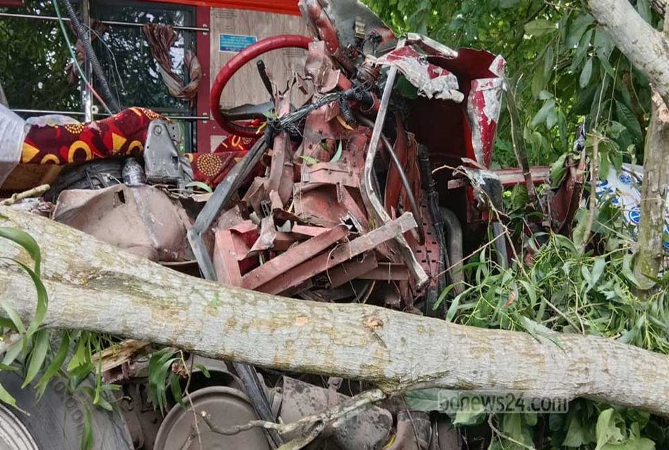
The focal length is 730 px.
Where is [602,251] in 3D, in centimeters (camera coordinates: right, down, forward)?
(134, 13, 365)

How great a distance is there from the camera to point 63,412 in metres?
2.73

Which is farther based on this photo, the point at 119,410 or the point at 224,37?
the point at 224,37

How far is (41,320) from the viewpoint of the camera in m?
1.79

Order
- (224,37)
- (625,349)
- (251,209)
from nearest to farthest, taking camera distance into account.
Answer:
(625,349)
(251,209)
(224,37)

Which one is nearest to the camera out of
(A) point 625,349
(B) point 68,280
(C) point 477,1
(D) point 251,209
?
(B) point 68,280

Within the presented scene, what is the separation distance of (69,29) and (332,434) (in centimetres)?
515

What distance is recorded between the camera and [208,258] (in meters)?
3.06

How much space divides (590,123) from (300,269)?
2.14m

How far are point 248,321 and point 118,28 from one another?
541cm

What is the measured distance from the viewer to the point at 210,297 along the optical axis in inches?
86.1

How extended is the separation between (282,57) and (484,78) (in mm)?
4291

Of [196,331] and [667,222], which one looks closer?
[196,331]

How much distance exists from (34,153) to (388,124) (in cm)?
165

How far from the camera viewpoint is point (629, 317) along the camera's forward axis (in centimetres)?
309

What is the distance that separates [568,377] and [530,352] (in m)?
0.17

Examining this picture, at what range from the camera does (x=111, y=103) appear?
596 centimetres

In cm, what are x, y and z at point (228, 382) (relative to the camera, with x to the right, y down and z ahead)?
(-45, 67, 311)

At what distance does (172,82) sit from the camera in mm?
6969

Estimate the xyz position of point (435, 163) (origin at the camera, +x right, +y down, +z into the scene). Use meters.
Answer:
(0.55, -0.33, 4.00)

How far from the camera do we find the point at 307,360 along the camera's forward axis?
89.0 inches

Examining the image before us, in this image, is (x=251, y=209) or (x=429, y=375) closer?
(x=429, y=375)

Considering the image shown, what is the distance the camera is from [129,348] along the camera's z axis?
2.70m
